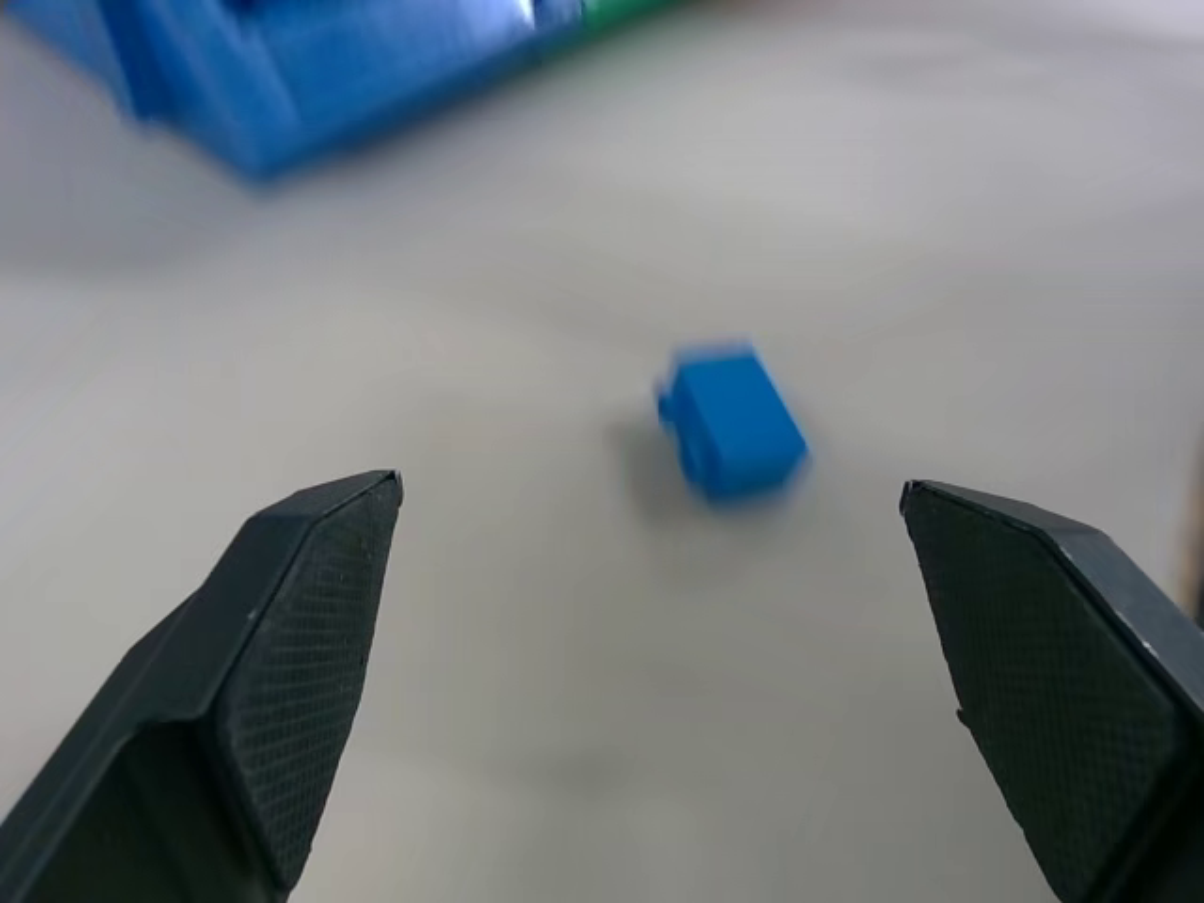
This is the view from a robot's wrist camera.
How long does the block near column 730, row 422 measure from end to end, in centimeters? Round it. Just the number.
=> 4
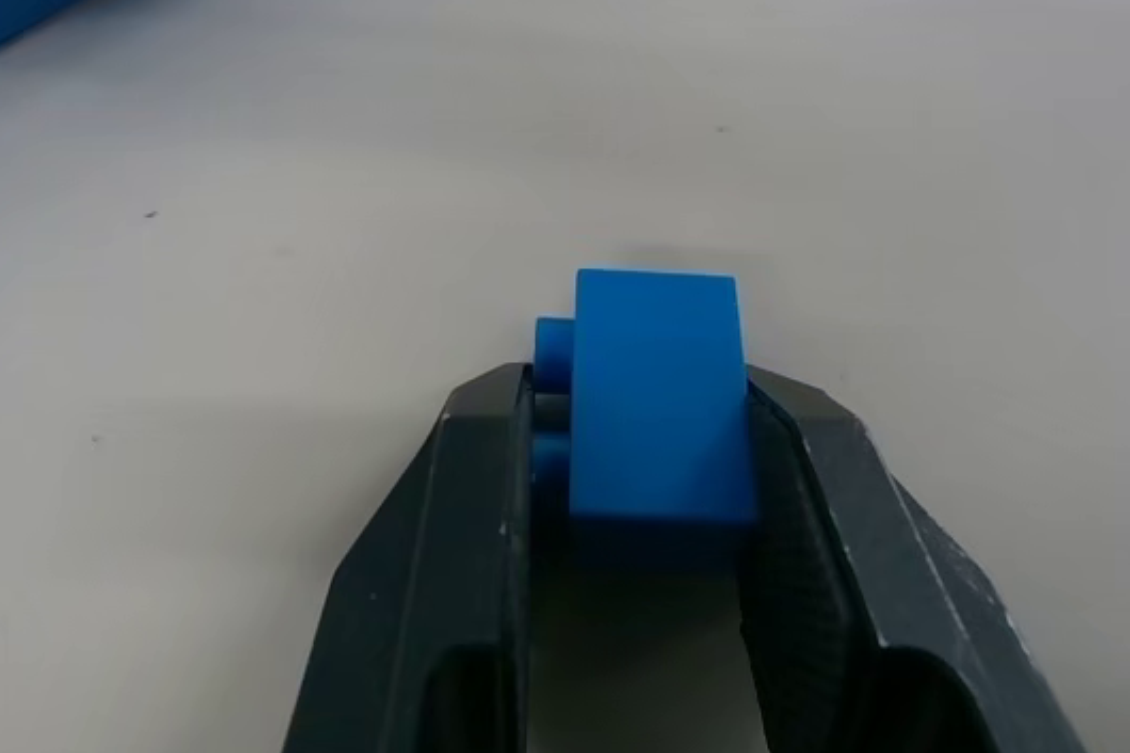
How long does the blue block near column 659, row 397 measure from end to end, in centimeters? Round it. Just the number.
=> 3
